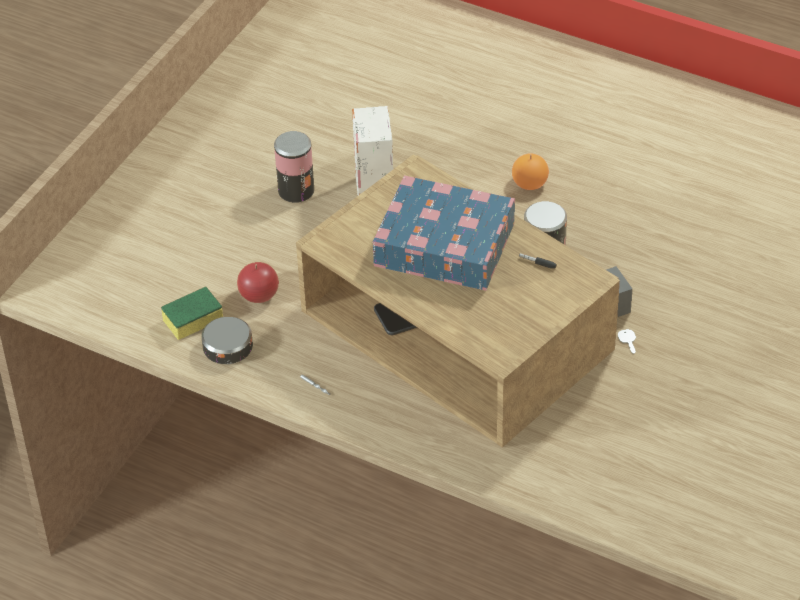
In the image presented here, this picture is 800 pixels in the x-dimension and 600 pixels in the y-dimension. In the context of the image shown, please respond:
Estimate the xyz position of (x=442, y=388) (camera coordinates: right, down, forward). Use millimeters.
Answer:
(70, 146, 3619)

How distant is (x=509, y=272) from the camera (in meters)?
3.584

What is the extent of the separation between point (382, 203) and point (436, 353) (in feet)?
0.887

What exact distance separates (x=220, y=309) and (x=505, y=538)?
2.944ft

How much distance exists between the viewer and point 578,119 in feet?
13.410

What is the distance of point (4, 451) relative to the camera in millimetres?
4499

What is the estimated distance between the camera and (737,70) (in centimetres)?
410.9

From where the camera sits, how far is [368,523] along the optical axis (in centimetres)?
434.7

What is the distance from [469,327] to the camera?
350.2cm

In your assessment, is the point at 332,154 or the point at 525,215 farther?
the point at 332,154

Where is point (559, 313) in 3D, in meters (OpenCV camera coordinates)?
(0.256, 0.022, 3.518)

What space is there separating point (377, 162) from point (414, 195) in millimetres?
236

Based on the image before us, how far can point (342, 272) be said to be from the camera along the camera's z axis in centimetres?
359.3

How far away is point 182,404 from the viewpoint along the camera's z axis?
15.011ft

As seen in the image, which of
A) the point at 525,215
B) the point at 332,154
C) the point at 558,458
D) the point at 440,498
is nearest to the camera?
the point at 558,458

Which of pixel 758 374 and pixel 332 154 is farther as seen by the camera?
pixel 332 154

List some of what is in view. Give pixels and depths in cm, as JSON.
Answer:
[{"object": "can", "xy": [227, 340], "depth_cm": 367.3}]

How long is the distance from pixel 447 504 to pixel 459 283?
0.921 metres
